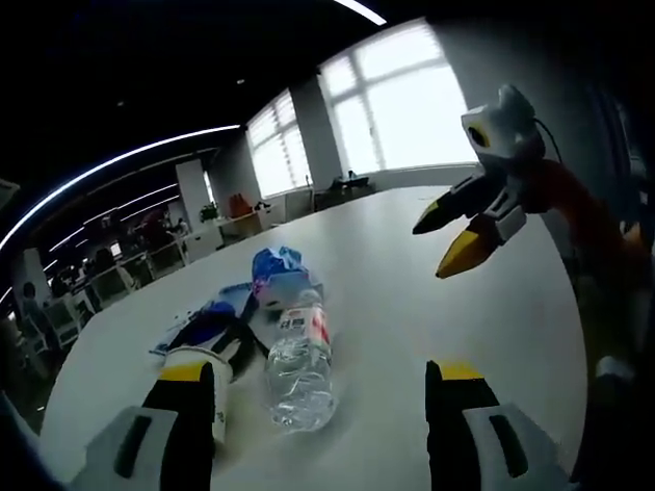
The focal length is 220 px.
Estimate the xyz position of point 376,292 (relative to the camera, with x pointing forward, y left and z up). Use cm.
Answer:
(32.3, -7.5, -7.1)

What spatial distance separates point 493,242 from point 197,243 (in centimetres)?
347.6

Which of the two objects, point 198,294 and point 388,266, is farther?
point 198,294

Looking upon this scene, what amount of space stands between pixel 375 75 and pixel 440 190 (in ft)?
5.931

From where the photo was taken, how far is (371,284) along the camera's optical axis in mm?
351

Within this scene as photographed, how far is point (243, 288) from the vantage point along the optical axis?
392mm

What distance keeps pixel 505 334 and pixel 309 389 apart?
20.9 cm

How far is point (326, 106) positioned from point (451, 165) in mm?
1832

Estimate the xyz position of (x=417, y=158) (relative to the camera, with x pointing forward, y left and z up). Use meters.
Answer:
(2.079, -0.944, 0.931)

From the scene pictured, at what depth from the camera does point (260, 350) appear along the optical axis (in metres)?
0.243

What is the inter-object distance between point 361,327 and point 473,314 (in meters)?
0.143

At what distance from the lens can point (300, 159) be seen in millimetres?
3512

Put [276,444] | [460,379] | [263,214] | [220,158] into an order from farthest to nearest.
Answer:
[220,158]
[263,214]
[276,444]
[460,379]

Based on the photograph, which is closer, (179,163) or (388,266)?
(388,266)

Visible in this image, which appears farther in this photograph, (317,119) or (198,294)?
(317,119)

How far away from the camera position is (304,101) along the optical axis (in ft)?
9.373

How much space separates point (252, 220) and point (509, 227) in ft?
11.565

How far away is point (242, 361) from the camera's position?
0.748 feet

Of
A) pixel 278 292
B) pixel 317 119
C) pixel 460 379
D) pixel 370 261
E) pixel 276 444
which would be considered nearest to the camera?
pixel 460 379

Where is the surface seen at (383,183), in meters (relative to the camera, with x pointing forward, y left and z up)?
(2.480, -0.650, 0.732)

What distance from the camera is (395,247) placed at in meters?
0.486

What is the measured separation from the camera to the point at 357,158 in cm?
269.1

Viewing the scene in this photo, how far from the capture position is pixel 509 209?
0.138 m
